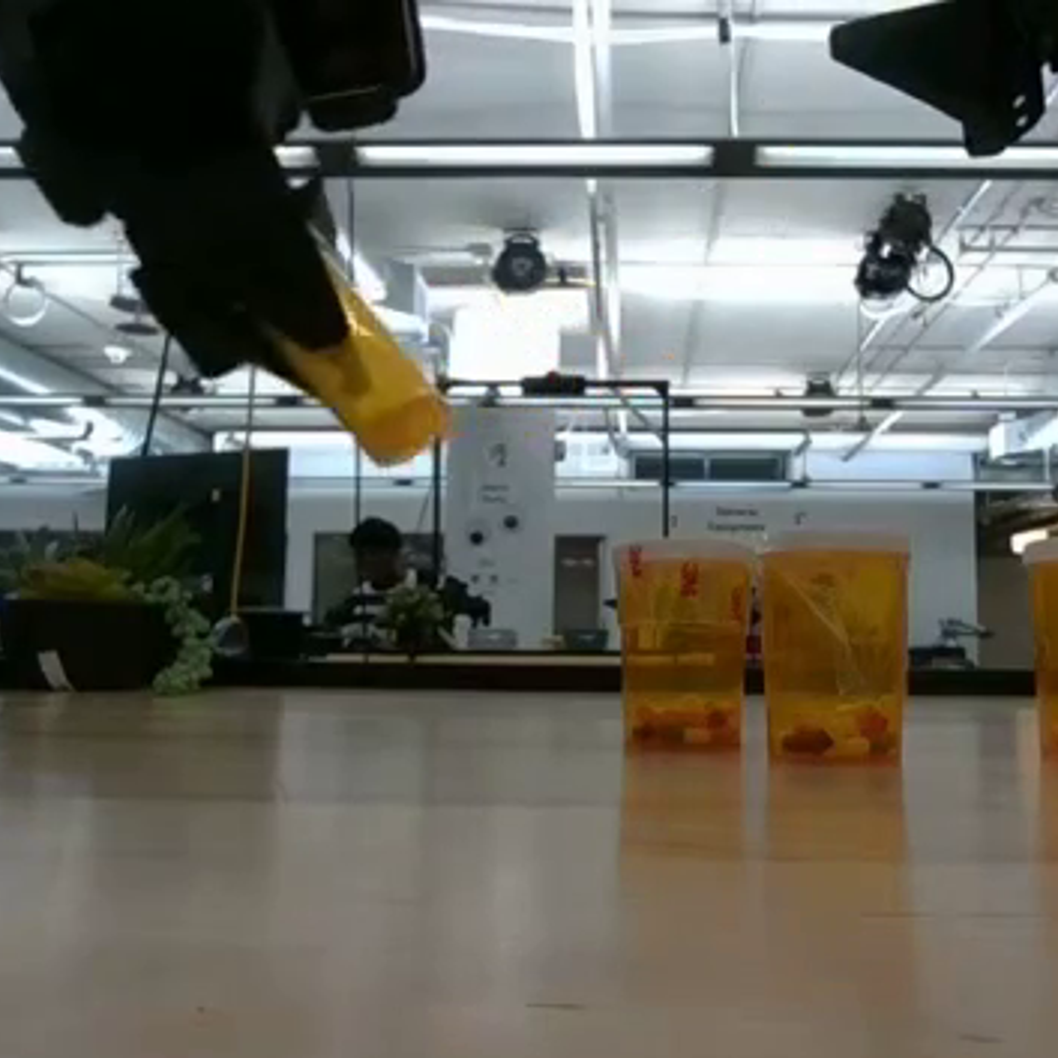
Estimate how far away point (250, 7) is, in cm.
21.8
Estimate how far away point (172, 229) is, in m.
0.22
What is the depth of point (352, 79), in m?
0.29
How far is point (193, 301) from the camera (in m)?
0.26
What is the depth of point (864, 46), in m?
0.36
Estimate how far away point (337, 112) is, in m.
0.31
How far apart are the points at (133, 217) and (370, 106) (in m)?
0.11
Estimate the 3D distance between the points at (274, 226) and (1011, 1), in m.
0.24
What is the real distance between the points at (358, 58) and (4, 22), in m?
0.09
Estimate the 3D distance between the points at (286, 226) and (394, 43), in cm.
9.5
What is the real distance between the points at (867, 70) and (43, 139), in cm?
28.3
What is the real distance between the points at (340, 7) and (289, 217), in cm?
8.5
